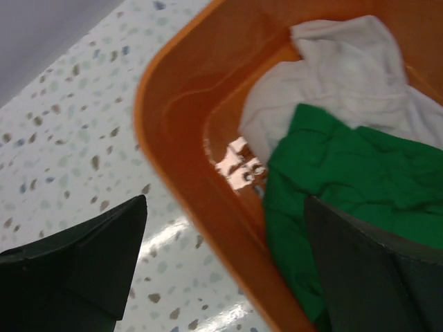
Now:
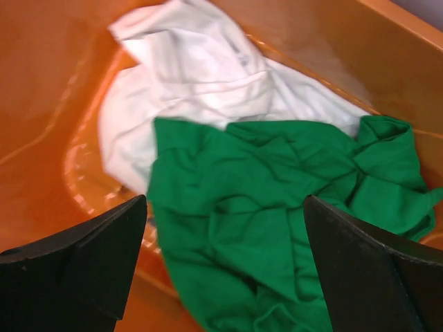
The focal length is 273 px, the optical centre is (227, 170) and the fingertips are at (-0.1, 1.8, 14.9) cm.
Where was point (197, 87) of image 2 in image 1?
[342, 90]
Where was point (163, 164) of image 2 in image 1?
[294, 140]
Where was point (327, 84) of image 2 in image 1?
out of view
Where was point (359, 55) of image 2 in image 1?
out of view
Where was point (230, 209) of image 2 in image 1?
[338, 195]
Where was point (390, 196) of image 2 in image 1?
out of view
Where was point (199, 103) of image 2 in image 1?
[340, 102]
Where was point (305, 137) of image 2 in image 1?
[424, 158]
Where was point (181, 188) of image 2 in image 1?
[302, 164]
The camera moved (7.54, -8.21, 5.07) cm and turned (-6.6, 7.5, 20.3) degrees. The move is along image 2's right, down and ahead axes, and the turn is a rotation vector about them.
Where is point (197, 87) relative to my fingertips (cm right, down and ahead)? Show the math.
In image 1: (342, 90)
Lens distortion: small
With the camera's turn undone = (342, 90) rotated by (6.6, -7.5, -20.3) degrees = (267, 29)
Parallax in x = 267 − 197 = 70 px
Pixels from centre = 267 − 227 = 40 px
Depth = (focal length × move right − pixels from centre × move ahead) / parallax = (273 × 7.54 − 40 × 5.07) / 70 = (2058.42 − 202.8) / 70 = 1855.62 / 70 = 26.5 cm
Right of the camera = (x − centre x) × depth / focal length = (197 − 227) × 26.5 / 273 = -2.9 cm
Down from the camera = (y − centre y) × depth / focal length = (87 − 170) × 26.5 / 273 = -8.1 cm
Offset = (right, down, depth) − fingertips = (-2.9, -8.1, 26.5) − (-0.1, 1.8, 14.9) = (-2.8, -9.9, 11.6) cm
Would closing now pinch that exact spot? no
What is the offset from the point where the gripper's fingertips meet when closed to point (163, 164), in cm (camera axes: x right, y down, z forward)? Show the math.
In image 1: (294, 140)
Lens distortion: small
With the camera's turn undone = (294, 140) rotated by (6.6, -7.5, -20.3) degrees = (239, 94)
Parallax in x = 239 − 163 = 76 px
Pixels from centre = 239 − 227 = 12 px
Depth = (focal length × move right − pixels from centre × move ahead) / parallax = (273 × 7.54 − 12 × 5.07) / 76 = (2058.42 − 60.84) / 76 = 1997.58 / 76 = 26.3 cm
Right of the camera = (x − centre x) × depth / focal length = (163 − 227) × 26.3 / 273 = -6.2 cm
Down from the camera = (y − centre y) × depth / focal length = (164 − 170) × 26.3 / 273 = -0.6 cm
Offset = (right, down, depth) − fingertips = (-6.2, -0.6, 26.3) − (-0.1, 1.8, 14.9) = (-6.1, -2.4, 11.4) cm
Would closing now pinch that exact spot? no
